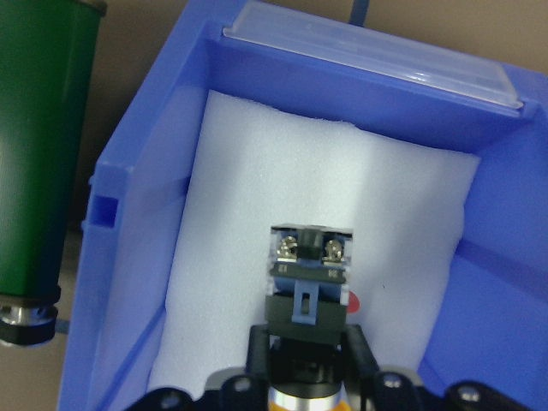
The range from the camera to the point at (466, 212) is 25.9cm.
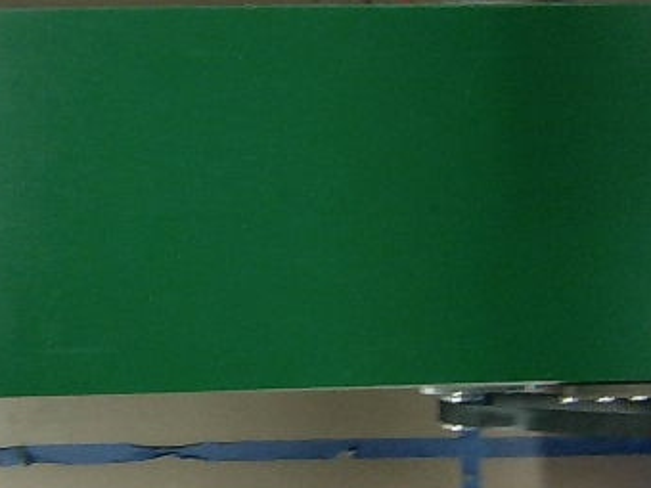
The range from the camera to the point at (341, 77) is 34.2cm.
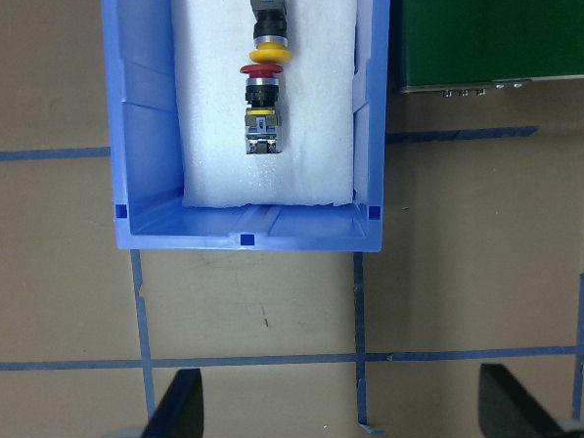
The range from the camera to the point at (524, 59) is 36.7cm.
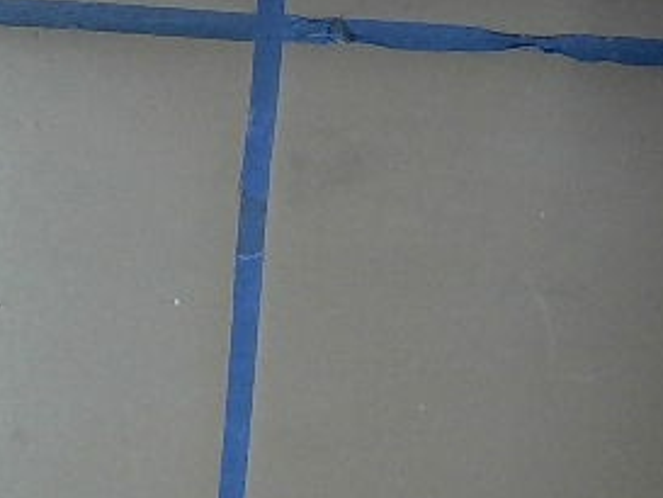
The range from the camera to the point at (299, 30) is 40.2cm.
